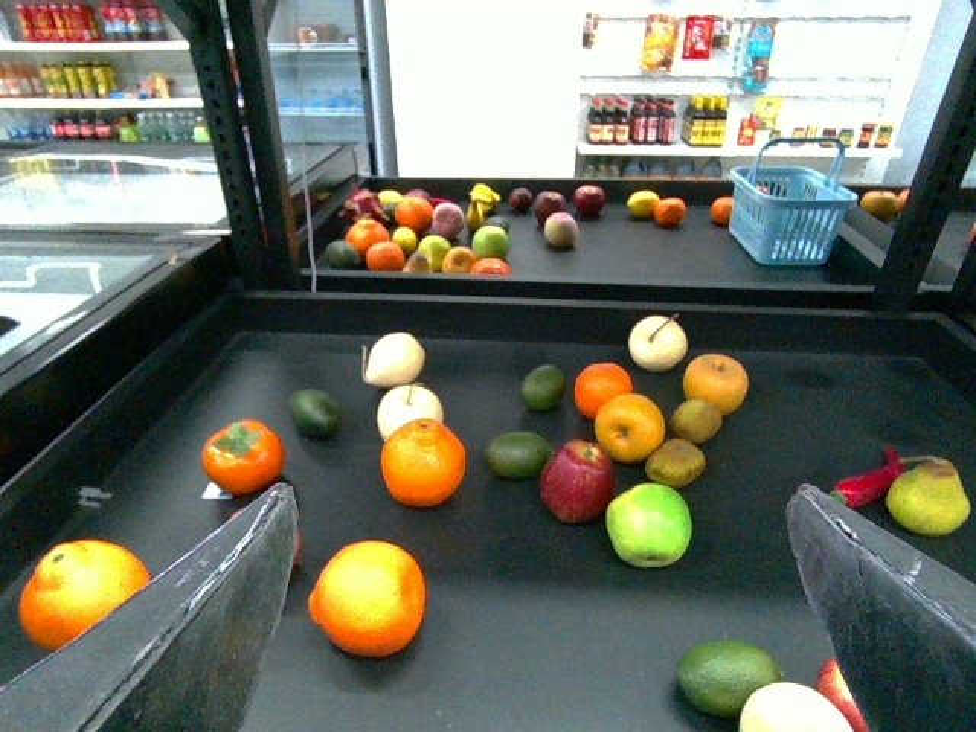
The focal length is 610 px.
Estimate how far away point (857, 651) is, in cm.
8.5
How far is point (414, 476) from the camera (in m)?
0.654
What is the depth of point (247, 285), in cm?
105.0
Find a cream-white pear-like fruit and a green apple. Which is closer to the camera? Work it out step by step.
Cream-white pear-like fruit: pixel (394, 359), depth: about 88.6 cm
Green apple: pixel (648, 519), depth: about 59.1 cm
Depths: 59.1 < 88.6
Closer: green apple
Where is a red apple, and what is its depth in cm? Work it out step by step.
Position in the image: (577, 476)
Edge pixels: (577, 439), (577, 522)
Apparent size = 522 - 439 = 83 px
Real size: about 8.9 cm
Depth = focal length * real size / apparent size = 610 * 8.9 / 83 = 65.4 cm
